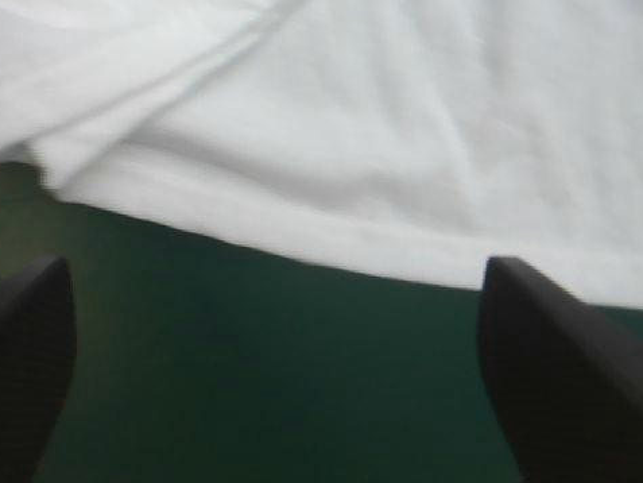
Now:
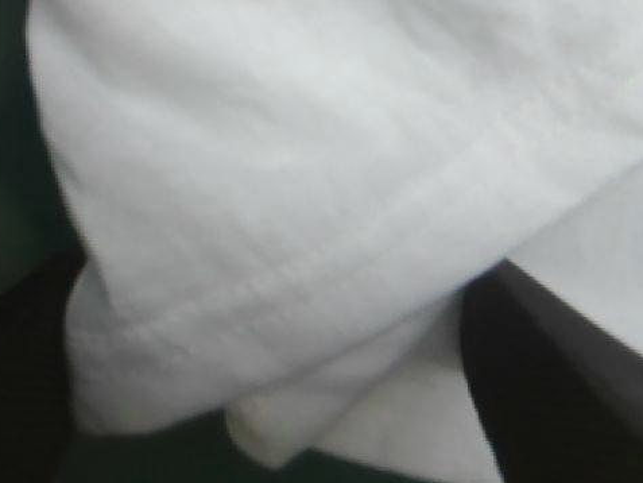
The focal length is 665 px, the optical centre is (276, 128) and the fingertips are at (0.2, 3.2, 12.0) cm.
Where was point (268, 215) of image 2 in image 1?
[56, 43]
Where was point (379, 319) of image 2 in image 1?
[110, 92]
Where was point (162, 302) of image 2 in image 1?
out of view
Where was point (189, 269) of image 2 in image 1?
[14, 65]
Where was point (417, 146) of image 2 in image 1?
[138, 16]
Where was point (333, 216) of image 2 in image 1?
[89, 43]
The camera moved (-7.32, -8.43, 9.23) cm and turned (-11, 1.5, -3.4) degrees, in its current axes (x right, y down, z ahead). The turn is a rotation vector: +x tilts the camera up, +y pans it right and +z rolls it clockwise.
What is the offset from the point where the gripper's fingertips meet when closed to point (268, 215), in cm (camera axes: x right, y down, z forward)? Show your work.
In image 1: (56, 43)
Lens distortion: small
With the camera's turn undone = (56, 43) rotated by (11, -1.5, 3.4) degrees = (35, -108)
Parallax in y = -108 − 215 = -323 px
Pixels from centre = -108 − 128 = -236 px
Depth = (focal length × move down − pixels from centre × move ahead) / parallax = (665 × (-8.43) − (-236) × 9.23) / (-323) = (-5605.95 − (-2178.28)) / (-323) = -3427.67 / (-323) = 10.6 cm
Right of the camera = (x − centre x) × depth / focal length = (268 − 276) × 10.6 / 665 = -0.1 cm
Down from the camera = (y − centre y) × depth / focal length = (215 − 128) × 10.6 / 665 = 1.4 cm
From the fingertips = (right, down, depth) − fingertips = (-0.1, 1.4, 10.6) − (0.2, 3.2, 12.0) = (-0.3, -1.8, -1.4) cm
Is that point where the fingertips would close? no
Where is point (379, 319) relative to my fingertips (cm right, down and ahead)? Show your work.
In image 1: (110, 92)
Lens distortion: small
With the camera's turn undone = (110, 92) rotated by (11, -1.5, 3.4) degrees = (92, -51)
Parallax in y = -51 − 319 = -370 px
Pixels from centre = -51 − 128 = -179 px
Depth = (focal length × move down − pixels from centre × move ahead) / parallax = (665 × (-8.43) − (-179) × 9.23) / (-370) = (-5605.95 − (-1652.17)) / (-370) = -3953.78 / (-370) = 10.7 cm
Right of the camera = (x − centre x) × depth / focal length = (379 − 276) × 10.7 / 665 = 1.7 cm
Down from the camera = (y − centre y) × depth / focal length = (319 − 128) × 10.7 / 665 = 3.1 cm
From the fingertips = (right, down, depth) − fingertips = (1.7, 3.1, 10.7) − (0.2, 3.2, 12.0) = (1.5, -0.1, -1.3) cm
Is that point where the fingertips would close? yes
